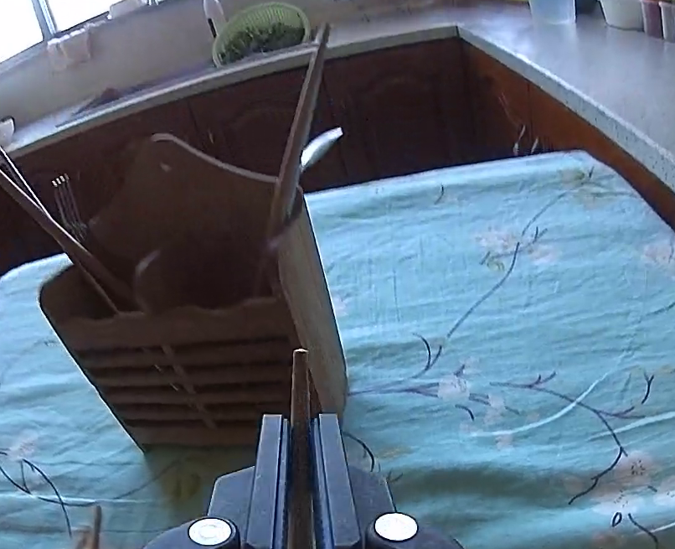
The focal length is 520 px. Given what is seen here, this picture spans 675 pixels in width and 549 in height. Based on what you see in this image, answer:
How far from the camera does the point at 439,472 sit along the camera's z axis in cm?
26.5

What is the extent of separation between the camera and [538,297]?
36.6cm

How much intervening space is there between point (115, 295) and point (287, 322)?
0.12 metres

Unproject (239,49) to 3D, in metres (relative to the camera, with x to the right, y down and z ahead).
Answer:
(-0.277, -0.670, 1.407)

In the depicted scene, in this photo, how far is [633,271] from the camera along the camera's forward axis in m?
0.36

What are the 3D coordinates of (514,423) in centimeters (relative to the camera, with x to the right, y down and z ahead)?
(10.5, 8.5, 28.0)

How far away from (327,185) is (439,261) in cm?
98.7

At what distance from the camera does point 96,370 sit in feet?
0.92

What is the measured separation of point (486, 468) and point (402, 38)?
1.14 metres

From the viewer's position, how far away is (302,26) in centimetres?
138.8

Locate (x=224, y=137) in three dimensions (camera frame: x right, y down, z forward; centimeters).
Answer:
(-29.1, -36.1, 130.1)

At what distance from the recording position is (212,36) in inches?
63.64

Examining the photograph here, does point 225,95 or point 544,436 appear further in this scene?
point 225,95

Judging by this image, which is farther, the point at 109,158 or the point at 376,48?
the point at 109,158

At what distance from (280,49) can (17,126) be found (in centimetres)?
117.5

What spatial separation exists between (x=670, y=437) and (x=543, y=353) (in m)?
0.10

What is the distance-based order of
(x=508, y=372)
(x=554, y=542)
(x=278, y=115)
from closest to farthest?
1. (x=554, y=542)
2. (x=508, y=372)
3. (x=278, y=115)

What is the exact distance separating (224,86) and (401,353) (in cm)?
107.2

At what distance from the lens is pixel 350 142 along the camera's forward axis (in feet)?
4.31

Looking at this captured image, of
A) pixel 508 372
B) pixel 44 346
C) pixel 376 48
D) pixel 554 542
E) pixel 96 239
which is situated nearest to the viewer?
pixel 554 542

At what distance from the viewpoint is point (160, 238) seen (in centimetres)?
28.5

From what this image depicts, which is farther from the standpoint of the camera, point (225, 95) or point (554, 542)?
point (225, 95)

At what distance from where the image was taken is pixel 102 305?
282mm
